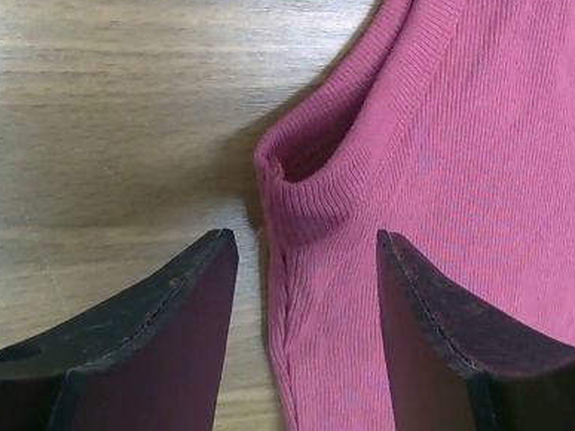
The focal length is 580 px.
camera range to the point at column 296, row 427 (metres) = 0.208
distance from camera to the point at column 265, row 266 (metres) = 0.185
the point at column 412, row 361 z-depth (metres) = 0.099
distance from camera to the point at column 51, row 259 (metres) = 0.161
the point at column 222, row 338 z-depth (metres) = 0.138
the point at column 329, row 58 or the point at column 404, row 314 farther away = point at column 329, row 58
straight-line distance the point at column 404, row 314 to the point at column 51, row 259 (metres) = 0.102
